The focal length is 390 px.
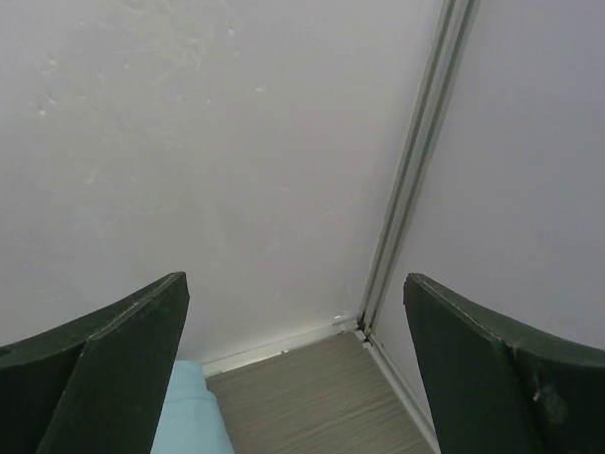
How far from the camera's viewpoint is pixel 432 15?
487 millimetres

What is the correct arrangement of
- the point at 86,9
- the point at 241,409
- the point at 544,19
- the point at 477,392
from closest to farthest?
the point at 477,392 → the point at 86,9 → the point at 544,19 → the point at 241,409

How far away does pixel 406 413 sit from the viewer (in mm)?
646

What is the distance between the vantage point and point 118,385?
9.4 centimetres

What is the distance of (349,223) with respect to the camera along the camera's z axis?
0.64m

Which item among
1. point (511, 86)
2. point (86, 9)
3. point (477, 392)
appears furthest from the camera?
point (511, 86)

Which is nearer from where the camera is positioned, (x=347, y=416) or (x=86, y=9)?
(x=86, y=9)

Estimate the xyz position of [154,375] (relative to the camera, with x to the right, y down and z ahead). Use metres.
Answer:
(-0.044, 0.045, 0.116)

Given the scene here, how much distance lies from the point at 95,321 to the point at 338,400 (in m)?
0.63

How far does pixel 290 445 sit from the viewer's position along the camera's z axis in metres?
0.59

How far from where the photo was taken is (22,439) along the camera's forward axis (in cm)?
6.3

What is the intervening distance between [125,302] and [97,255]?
1.412 feet

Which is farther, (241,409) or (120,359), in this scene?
(241,409)

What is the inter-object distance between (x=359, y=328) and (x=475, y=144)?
0.45 meters

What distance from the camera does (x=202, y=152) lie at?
467mm

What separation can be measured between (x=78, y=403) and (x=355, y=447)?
61.3cm

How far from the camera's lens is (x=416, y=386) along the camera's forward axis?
0.68 metres

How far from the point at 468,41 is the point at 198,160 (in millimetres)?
361

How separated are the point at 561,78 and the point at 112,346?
463 millimetres

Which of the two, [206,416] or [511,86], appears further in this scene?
[206,416]

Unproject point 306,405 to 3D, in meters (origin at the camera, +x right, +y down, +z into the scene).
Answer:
(0.007, 0.297, 0.642)

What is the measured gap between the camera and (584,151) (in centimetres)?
38.2

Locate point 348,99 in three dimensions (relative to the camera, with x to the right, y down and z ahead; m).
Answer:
(0.060, -0.165, 0.507)
